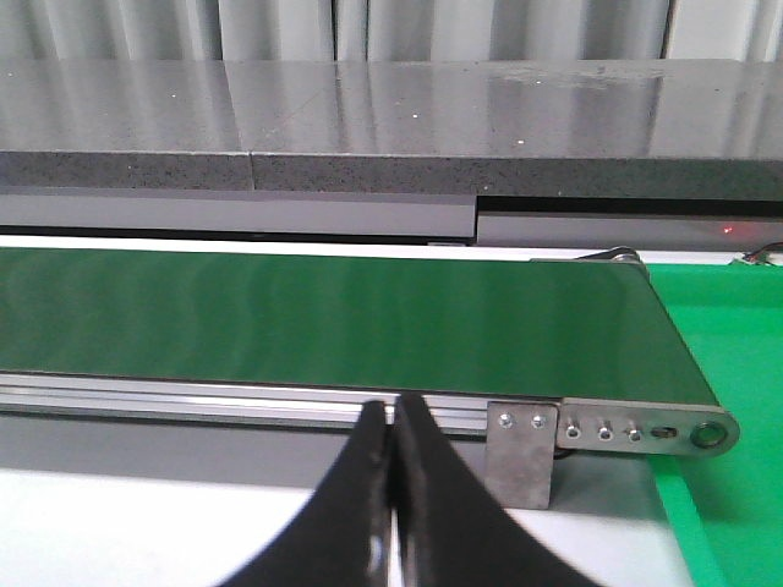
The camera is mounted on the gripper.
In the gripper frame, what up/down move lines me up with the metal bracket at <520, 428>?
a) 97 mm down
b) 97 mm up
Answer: a) 97 mm down
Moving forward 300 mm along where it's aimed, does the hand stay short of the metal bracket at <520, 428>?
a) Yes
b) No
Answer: b) No
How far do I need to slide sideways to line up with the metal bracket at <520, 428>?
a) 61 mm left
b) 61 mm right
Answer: b) 61 mm right
